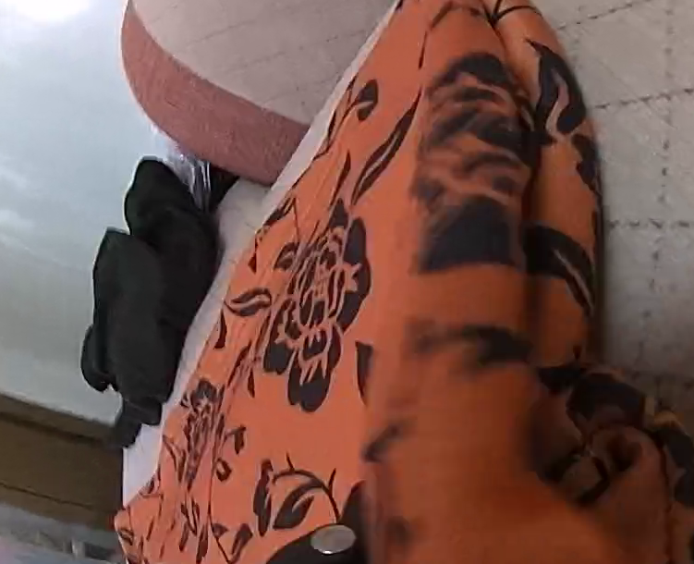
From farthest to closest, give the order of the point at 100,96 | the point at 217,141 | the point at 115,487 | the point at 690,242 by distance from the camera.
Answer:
the point at 115,487 → the point at 100,96 → the point at 217,141 → the point at 690,242

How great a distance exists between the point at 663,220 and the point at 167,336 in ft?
1.483

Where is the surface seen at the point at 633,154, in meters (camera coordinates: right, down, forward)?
(0.067, -0.031, 0.121)

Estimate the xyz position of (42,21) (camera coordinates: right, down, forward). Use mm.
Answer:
(-437, -338, 636)

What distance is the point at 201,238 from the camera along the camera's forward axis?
477 millimetres

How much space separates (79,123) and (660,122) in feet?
2.683

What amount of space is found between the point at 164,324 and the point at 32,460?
798 millimetres

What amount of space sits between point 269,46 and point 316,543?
0.359m

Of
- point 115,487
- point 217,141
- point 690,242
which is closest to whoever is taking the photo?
point 690,242

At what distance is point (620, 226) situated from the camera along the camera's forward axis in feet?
0.388

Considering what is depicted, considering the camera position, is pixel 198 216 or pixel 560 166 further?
pixel 198 216

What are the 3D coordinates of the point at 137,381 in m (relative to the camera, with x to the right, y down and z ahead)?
(-0.199, 0.090, 0.501)

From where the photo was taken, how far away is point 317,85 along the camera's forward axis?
388 millimetres

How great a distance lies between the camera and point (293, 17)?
1.180 feet

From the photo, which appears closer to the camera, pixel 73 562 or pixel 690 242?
pixel 690 242

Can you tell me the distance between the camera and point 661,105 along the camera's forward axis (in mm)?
116

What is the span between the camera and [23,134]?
0.756 metres

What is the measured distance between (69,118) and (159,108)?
0.418 metres

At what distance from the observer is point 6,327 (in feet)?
3.433

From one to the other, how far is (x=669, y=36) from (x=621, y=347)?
0.269ft

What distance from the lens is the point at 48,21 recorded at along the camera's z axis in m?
0.638

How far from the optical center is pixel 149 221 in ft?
1.517

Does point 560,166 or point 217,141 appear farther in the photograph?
point 217,141
